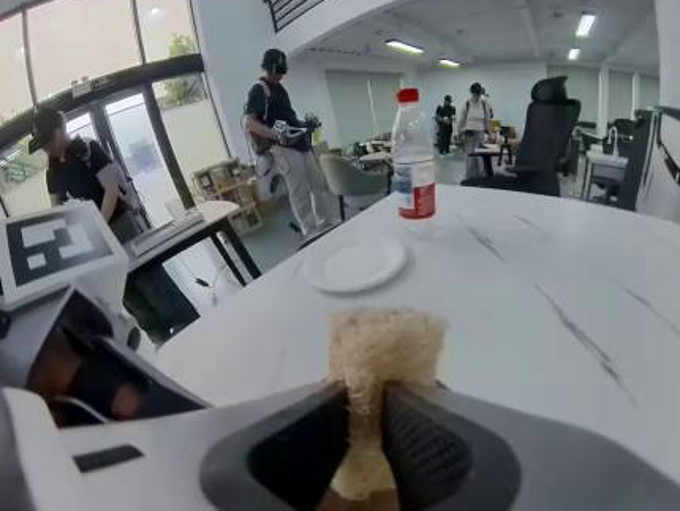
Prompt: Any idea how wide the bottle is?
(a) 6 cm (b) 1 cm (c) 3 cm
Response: a

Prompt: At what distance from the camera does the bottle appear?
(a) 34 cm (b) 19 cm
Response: a

